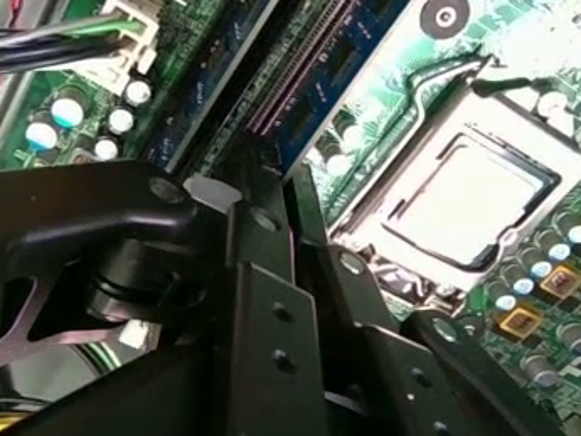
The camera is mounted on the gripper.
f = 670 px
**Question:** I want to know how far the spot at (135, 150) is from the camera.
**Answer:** 6.7 in.

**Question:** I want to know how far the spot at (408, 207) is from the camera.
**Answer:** 7.5 in.

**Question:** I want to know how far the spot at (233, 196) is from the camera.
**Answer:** 5.2 in.

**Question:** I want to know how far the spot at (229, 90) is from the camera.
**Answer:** 6.5 in.

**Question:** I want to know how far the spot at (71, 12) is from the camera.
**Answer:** 6.0 in.

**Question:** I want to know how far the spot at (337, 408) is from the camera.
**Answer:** 3.8 in.

